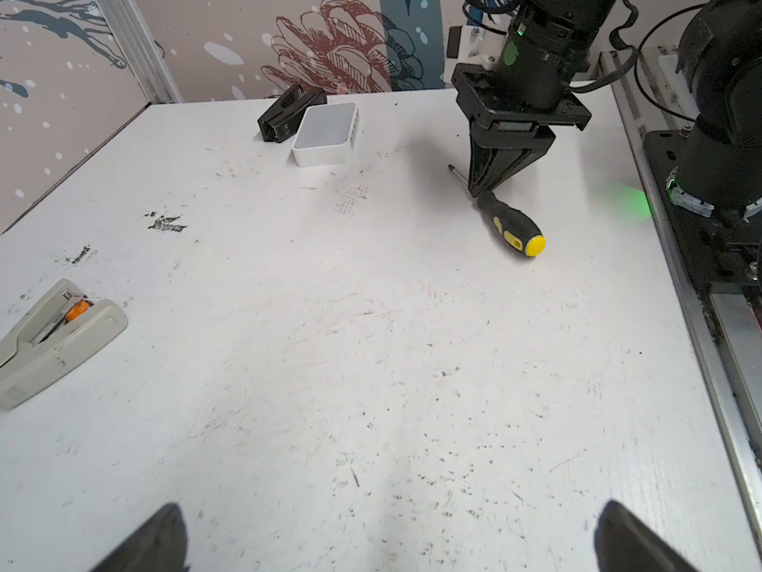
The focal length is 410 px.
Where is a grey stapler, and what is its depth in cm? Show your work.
Position in the image: (67, 326)
Edge pixels: (19, 321), (68, 372)
Apparent size = sqrt((68 - 19)^2 + (372 - 321)^2) = 71 px
Actual size ≈ 6.1 cm
Distance from the camera = focal length * actual size / apparent size = 410 * 6.1 / 71 = 35.2 cm
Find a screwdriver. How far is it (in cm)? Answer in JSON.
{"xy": [514, 226], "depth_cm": 34.6}
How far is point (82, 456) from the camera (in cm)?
28.8
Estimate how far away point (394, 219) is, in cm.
40.7
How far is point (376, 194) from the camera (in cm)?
43.8
